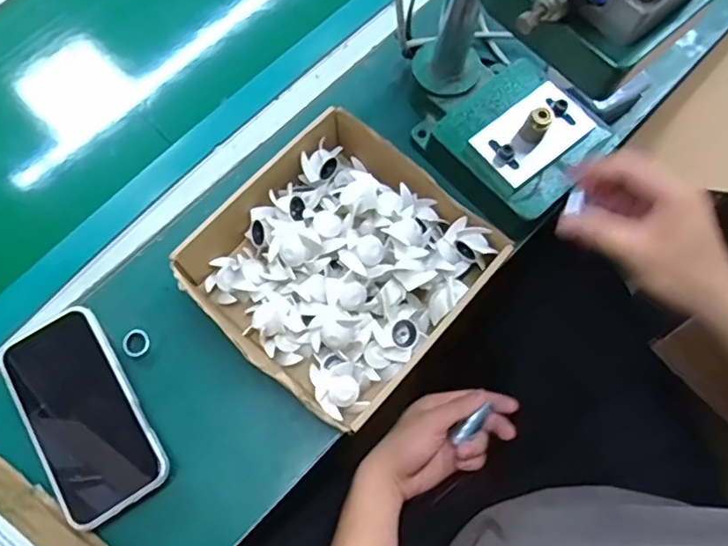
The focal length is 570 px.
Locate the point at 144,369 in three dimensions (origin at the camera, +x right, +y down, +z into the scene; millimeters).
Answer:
(-191, 84, 487)

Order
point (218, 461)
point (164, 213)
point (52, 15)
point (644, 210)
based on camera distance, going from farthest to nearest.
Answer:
point (52, 15) > point (164, 213) > point (218, 461) > point (644, 210)

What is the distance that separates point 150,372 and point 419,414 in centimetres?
25.8

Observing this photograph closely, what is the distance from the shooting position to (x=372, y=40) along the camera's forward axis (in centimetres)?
59.3

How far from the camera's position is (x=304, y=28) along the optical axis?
62.2 cm

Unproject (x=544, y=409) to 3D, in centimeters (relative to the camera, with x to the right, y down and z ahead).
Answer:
(22.6, 17.2, 72.9)

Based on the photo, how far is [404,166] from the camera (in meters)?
0.492

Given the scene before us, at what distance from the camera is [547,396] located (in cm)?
72.3

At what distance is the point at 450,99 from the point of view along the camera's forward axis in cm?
53.7

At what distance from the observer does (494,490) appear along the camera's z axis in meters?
0.773

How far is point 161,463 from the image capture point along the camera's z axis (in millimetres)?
440

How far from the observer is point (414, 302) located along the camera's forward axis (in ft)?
1.620

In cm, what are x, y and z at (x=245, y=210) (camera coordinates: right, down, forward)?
(-10.7, -5.6, 50.5)

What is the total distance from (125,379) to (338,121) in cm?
28.7

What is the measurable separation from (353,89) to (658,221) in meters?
0.317

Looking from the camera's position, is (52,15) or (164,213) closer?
(164,213)

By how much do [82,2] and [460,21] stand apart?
157.5 centimetres

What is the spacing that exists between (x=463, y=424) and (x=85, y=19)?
1728mm

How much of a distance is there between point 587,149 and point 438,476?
1.128 ft

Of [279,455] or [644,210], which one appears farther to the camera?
[279,455]

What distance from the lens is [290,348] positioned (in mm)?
479

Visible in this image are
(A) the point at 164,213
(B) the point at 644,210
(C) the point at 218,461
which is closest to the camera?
(B) the point at 644,210

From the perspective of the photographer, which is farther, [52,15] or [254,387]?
[52,15]
